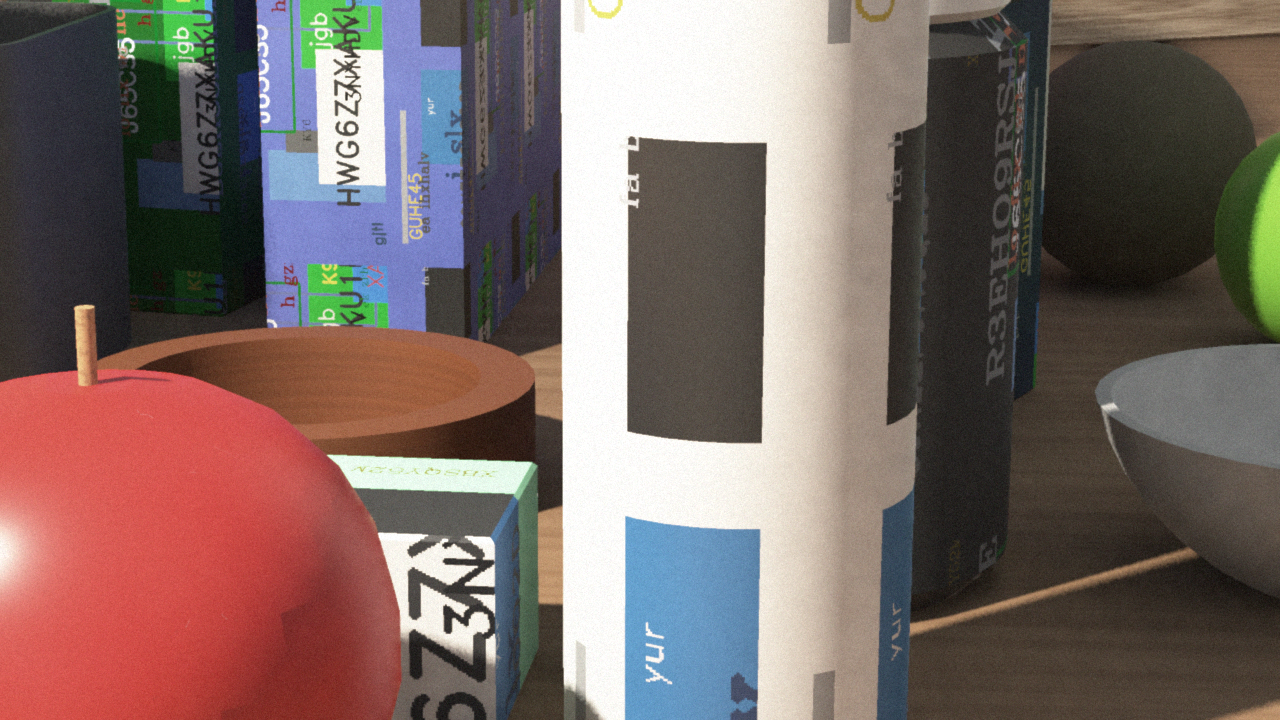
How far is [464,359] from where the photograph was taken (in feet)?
1.775

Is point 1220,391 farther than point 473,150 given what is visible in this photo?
No

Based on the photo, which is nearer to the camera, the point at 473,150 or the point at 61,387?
the point at 61,387

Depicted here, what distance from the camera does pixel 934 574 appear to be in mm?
445

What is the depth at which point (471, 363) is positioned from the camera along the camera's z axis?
21.15 inches

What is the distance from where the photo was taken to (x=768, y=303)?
0.338 meters

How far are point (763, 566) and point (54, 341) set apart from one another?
0.292 meters

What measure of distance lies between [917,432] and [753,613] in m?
0.096

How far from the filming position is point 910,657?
0.429 metres

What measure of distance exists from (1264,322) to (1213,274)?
0.384ft

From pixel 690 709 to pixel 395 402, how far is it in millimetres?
220

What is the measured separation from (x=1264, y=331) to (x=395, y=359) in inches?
9.28

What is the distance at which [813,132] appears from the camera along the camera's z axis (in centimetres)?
33.3

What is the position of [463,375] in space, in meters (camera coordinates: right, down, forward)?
(-0.039, 0.003, 0.542)

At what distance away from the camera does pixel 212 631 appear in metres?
0.293

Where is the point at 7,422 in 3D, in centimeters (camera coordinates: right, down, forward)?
(-7.9, 0.8, 30.6)

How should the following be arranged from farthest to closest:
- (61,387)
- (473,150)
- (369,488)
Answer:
(473,150), (369,488), (61,387)

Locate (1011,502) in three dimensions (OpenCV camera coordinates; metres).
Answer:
(0.079, 0.030, 0.519)

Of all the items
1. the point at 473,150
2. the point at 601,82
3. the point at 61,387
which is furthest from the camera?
the point at 473,150

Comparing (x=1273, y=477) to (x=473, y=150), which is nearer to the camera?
(x=1273, y=477)

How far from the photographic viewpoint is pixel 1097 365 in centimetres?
63.7

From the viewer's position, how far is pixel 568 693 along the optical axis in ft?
1.221

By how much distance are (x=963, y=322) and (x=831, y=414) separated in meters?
0.098
